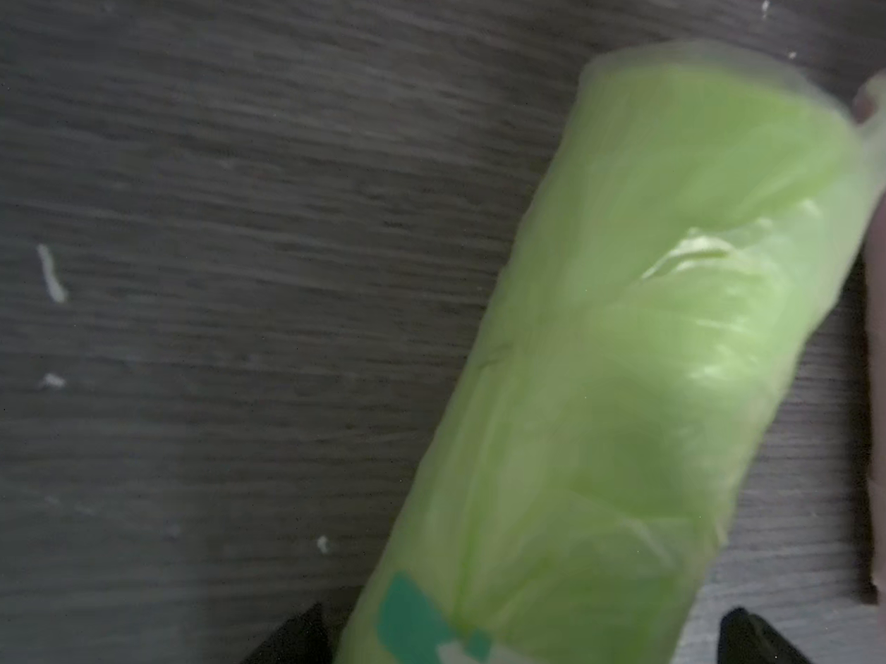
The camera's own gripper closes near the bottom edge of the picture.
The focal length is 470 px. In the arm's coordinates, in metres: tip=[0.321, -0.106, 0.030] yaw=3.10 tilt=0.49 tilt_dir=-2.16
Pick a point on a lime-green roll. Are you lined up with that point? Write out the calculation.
Lime-green roll: at (687, 239)
Where the gripper would land: (498, 608)
Error right in the picture ≈ 0.017 m
Error up in the picture ≈ 0.070 m
Picture right, in the arm's axes = (cos(yaw), sin(yaw)) = (cos(3.10), sin(3.10)) = (-0.999, 0.042)
Picture up, in the arm's axes = (-sin(yaw), cos(yaw)) = (-0.042, -0.999)
Move = error right · picture right + error up · picture up = 0.017 · (-0.999, 0.042) + 0.070 · (-0.042, -0.999) = (-0.020, -0.069) m
Target = tip + move = (0.321, -0.106) + (-0.020, -0.069) = (0.301, -0.175) m
Distance to move = √((-0.020)² + (-0.069)²) = 0.072 m
Lined up (within 0.02 m)? 0.072 ≥ 0.02, so no
